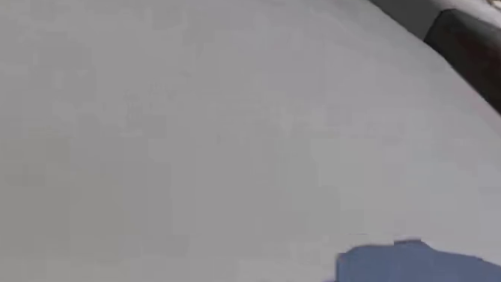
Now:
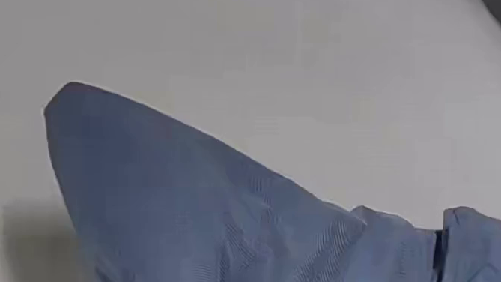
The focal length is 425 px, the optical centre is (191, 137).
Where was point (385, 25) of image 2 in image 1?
[173, 63]
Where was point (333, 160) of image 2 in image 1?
[24, 248]
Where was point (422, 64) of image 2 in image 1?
[227, 89]
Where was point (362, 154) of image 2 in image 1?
[76, 229]
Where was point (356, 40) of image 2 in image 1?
[113, 95]
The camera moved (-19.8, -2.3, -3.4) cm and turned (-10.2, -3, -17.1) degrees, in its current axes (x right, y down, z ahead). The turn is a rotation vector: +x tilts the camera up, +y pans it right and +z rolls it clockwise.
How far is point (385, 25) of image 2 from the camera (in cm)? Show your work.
Same point in image 1: (173, 63)
Lens distortion: too large to triangulate
Estimated depth ≈ 48.1 cm
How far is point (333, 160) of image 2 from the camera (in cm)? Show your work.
Same point in image 1: (24, 248)
Lens distortion: too large to triangulate
Estimated depth ≈ 28.8 cm
